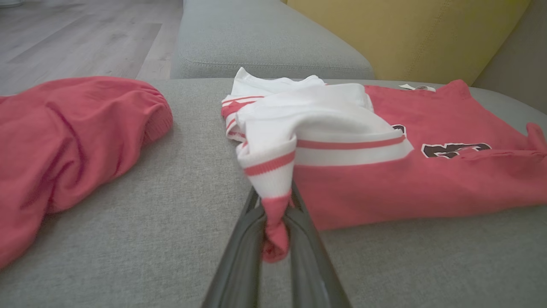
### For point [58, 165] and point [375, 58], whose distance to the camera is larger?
Point [375, 58] is deeper.

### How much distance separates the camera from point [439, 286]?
Looks like 13.3 cm.

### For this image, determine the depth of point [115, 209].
Point [115, 209] sits about 14.2 cm away.

